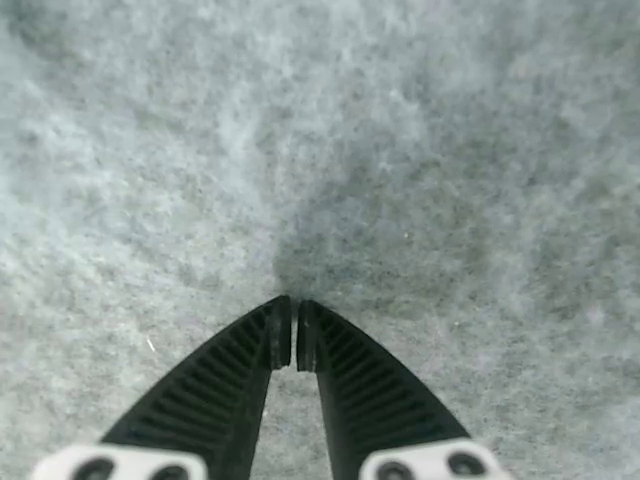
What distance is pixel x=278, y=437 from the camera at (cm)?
14.7 cm from the camera.
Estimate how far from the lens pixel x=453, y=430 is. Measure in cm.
Approximately 8.3 cm.
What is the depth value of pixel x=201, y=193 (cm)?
Somewhere near 10.5 cm.
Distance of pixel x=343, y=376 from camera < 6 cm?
no
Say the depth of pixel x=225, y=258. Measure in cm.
11.4 cm, roughly.
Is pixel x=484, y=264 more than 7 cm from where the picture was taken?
yes
